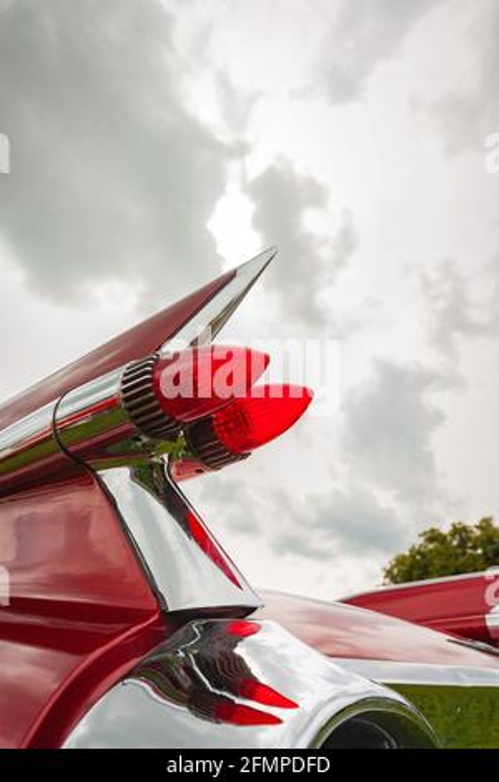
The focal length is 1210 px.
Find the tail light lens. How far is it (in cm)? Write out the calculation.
Location: (243, 426)
Endpoints: (173, 470), (308, 390)
Size in the image = sqrt((308 - 173)**2 + (470 - 390)**2) = 157 px
True size ~ 20.0 cm
Distance from the camera = focal length * true size / size in the image = 1210 * 20.0 / 157 = 154.1 cm
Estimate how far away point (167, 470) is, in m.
1.540
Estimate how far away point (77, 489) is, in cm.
154.3
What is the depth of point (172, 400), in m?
1.400
